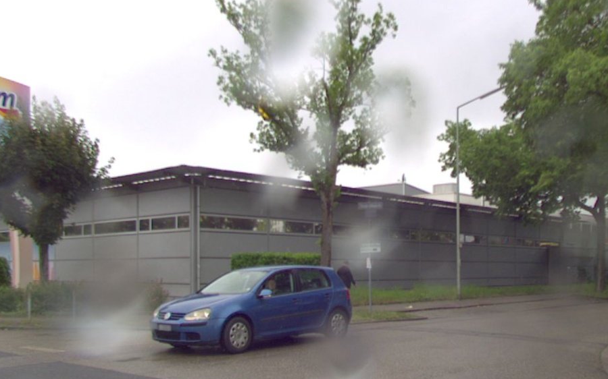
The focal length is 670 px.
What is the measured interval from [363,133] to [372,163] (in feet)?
11.2

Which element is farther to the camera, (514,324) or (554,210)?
(554,210)

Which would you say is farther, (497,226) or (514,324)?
(497,226)

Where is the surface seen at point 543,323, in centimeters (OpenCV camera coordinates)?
(623, 337, 1696)

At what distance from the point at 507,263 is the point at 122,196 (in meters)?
25.9

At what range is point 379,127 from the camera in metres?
19.6

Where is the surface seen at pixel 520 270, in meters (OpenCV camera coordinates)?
(14.95, 5.36, 45.37)

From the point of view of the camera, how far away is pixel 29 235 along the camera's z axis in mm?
22855

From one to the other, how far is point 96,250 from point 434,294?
1523cm

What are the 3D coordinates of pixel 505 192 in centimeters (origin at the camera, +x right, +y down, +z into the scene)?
(984, 15, 3251)

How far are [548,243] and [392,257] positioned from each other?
1817 centimetres

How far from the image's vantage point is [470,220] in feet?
133

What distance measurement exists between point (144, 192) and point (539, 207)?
870 inches

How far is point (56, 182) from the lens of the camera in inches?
868

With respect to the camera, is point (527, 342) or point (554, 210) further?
point (554, 210)

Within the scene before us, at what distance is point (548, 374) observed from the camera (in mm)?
8746

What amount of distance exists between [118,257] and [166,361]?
66.0ft

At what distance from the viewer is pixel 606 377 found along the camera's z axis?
28.8 feet

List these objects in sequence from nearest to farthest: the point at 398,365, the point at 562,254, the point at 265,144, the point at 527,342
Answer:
the point at 398,365 → the point at 527,342 → the point at 265,144 → the point at 562,254

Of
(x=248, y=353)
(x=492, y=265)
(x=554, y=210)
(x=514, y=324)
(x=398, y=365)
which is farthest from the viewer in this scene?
(x=492, y=265)

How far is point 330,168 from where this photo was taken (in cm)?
1918

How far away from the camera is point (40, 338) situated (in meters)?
14.1

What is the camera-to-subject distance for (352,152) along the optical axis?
2003 centimetres
